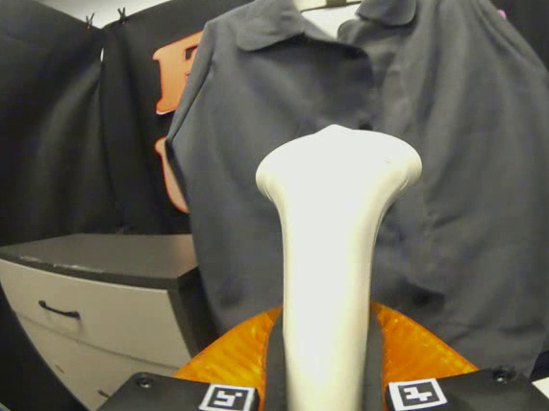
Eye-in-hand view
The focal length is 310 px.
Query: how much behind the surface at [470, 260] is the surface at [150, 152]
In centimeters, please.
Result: 81.8 cm.
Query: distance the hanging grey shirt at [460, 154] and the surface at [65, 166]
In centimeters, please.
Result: 116.3 cm.
